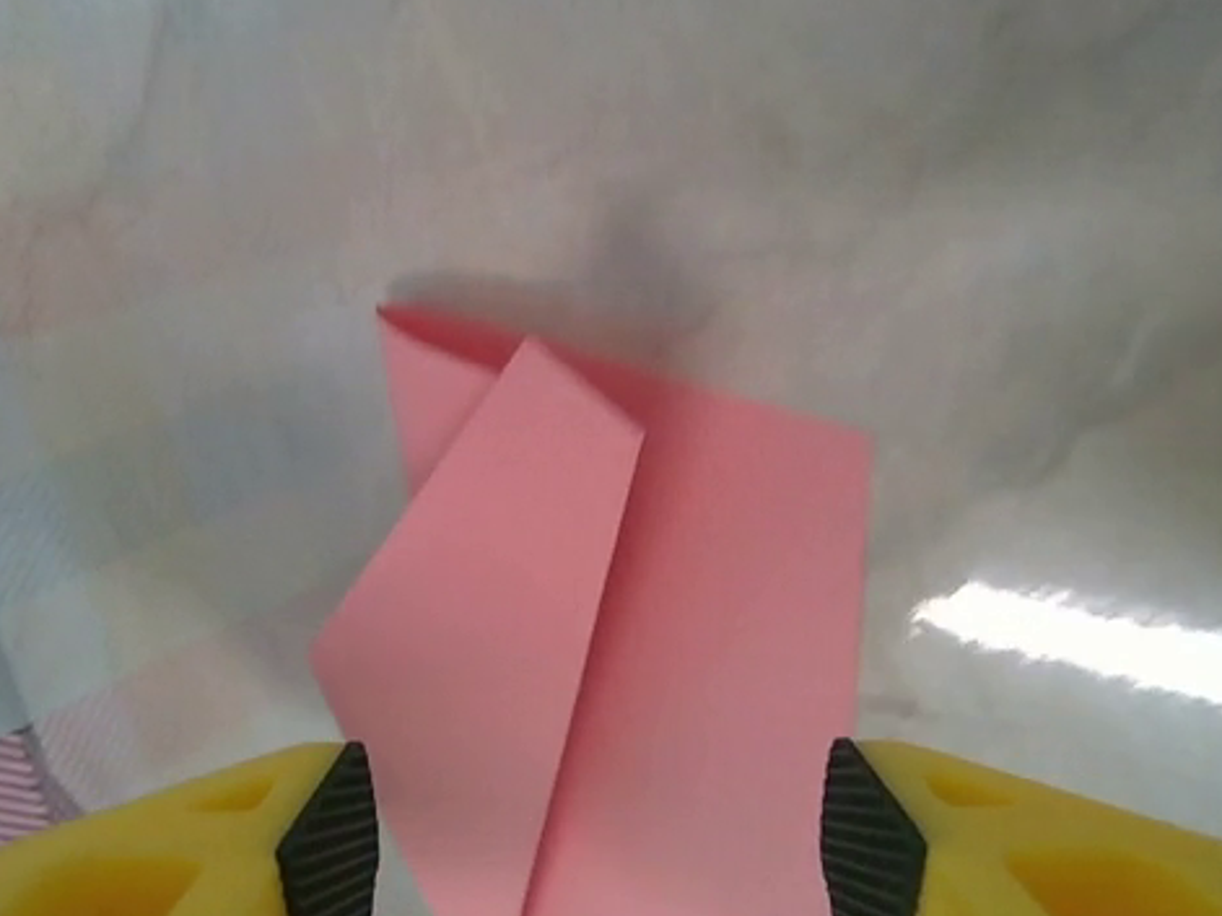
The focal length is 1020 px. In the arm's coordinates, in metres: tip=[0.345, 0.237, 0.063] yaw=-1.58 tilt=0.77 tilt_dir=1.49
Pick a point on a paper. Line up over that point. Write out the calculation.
Paper: at (590, 662)
Going straight down, the gripper lands at: (889, 565)
Error right in the image ≈ -0.054 m
Error up in the image ≈ -0.044 m
Image right, in the arm's axes = (cos(yaw), sin(yaw)) = (cos(-1.58), sin(-1.58)) = (-0.009, -1.000)
Image up, in the arm's axes = (-sin(yaw), cos(yaw)) = (1.000, -0.009)
Move = error right * image right + error up * image up = -0.054 * (-0.009, -1.000) + (-0.044) * (1.000, -0.009) = (-0.044, 0.054) m
Goal = tip + move = (0.345, 0.237) + (-0.044, 0.054) = (0.301, 0.291) m
Distance to move = sqrt((-0.044)^2 + 0.054^2) = 0.070 m
Lined up before the move (within 0.02 m)? 0.070 >= 0.02, so no
